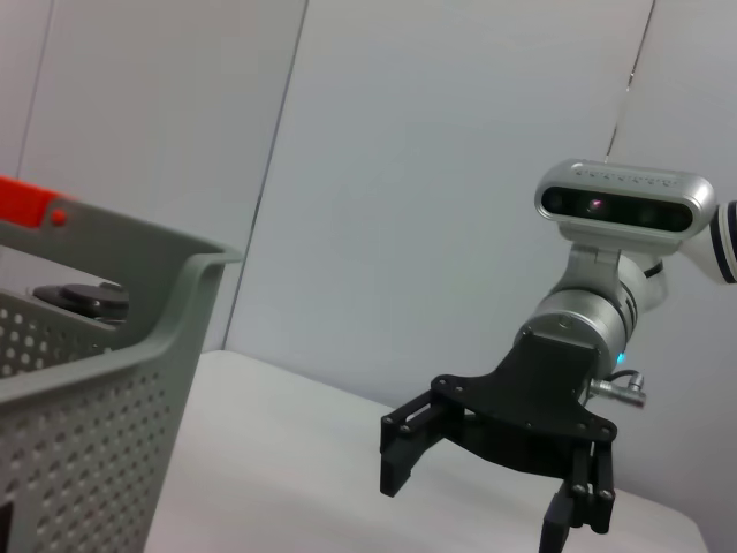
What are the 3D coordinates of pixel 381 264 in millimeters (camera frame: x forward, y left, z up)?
(854, -25, 20)

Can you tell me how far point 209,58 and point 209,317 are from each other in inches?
17.57

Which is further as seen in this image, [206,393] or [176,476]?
[206,393]

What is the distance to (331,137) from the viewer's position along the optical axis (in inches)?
33.44

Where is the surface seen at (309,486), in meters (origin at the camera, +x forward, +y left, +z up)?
(0.555, 0.041, -0.163)

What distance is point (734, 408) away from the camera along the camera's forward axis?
0.784m

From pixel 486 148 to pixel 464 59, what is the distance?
10.4 centimetres

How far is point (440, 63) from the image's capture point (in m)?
0.816

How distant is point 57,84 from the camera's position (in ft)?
1.733

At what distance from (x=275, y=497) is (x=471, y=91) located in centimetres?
51.5

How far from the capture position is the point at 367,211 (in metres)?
0.850

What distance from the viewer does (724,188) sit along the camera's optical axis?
30.19 inches

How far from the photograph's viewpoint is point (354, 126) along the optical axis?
843mm

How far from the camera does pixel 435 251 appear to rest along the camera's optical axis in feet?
2.759

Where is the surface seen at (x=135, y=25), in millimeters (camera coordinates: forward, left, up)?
(589, 188, 212)

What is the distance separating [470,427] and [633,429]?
0.524 m

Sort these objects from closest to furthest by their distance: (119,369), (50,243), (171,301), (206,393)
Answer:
1. (119,369)
2. (171,301)
3. (50,243)
4. (206,393)

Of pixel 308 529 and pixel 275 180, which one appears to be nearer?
pixel 308 529

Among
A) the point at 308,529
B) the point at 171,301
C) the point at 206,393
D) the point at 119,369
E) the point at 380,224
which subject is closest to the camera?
the point at 119,369

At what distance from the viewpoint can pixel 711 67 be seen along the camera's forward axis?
0.753m

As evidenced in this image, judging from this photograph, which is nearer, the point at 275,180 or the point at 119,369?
the point at 119,369

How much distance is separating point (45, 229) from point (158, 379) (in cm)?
14.9

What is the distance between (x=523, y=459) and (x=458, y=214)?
51.1 cm
